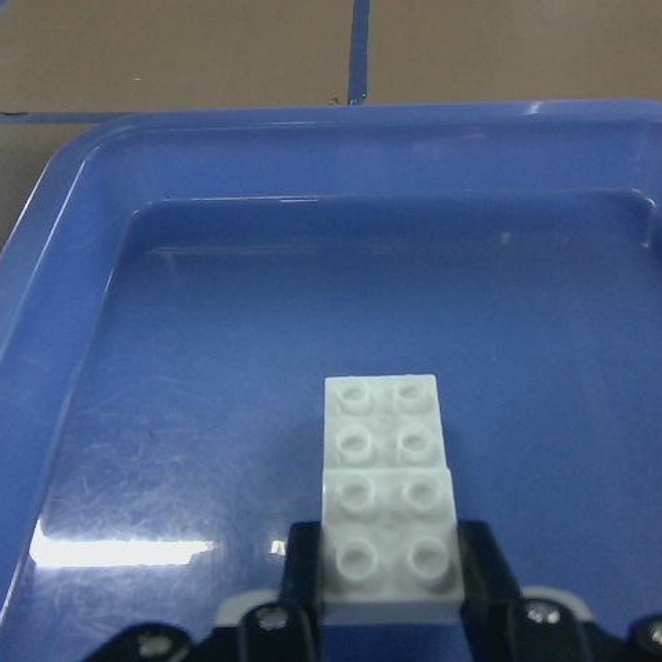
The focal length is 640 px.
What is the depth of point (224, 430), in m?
0.199
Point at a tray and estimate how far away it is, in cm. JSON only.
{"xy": [567, 258], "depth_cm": 24.5}
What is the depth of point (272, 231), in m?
0.261
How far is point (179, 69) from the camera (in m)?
0.357
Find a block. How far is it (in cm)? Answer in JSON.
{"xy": [389, 544], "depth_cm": 14.8}
